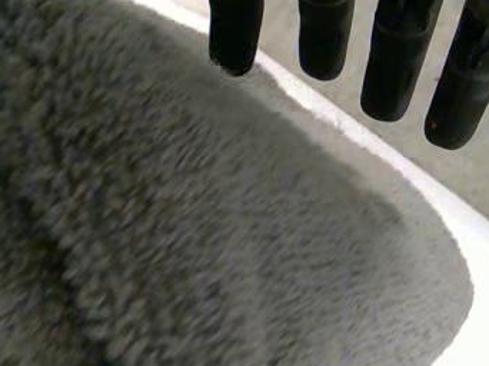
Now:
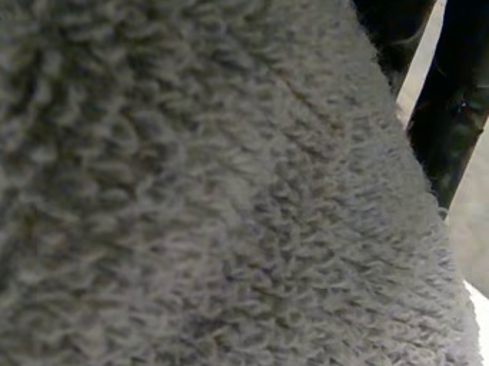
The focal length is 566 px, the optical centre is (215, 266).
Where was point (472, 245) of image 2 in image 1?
out of view
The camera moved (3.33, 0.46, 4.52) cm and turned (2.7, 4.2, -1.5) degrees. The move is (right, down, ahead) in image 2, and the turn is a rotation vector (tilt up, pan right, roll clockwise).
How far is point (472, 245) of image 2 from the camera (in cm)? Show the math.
In image 1: out of view, so can't triangulate
Depth by eye ≈ 59.5 cm
